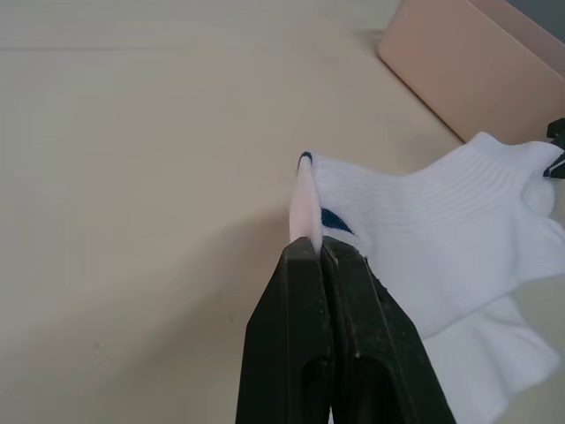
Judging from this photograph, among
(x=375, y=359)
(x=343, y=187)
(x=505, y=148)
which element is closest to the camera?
(x=375, y=359)

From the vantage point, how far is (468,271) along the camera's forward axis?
0.151m

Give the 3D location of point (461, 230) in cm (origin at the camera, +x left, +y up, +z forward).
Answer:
(-8.0, -0.9, 15.6)

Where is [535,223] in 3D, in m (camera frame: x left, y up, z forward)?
(-0.127, -0.006, 0.174)

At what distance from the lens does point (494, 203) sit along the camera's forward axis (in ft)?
0.550

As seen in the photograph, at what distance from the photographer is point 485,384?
0.159 metres

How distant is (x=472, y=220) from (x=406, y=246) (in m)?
0.044

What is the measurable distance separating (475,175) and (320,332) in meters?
0.148

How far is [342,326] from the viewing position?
0.061 m

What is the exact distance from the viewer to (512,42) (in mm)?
313

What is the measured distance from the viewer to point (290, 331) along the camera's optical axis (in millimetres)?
58

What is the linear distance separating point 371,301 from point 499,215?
135mm

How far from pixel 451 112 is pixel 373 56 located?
0.416 ft

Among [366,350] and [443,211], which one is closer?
[366,350]

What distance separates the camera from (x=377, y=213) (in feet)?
0.446

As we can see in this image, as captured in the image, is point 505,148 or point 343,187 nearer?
point 343,187

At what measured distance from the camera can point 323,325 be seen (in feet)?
0.197

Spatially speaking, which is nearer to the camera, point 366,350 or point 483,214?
point 366,350

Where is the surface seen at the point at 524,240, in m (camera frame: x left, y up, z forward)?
(-0.120, -0.015, 0.171)

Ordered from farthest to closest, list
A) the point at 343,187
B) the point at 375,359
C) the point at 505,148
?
the point at 505,148
the point at 343,187
the point at 375,359

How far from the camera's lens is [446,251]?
0.491ft

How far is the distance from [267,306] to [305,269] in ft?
0.037
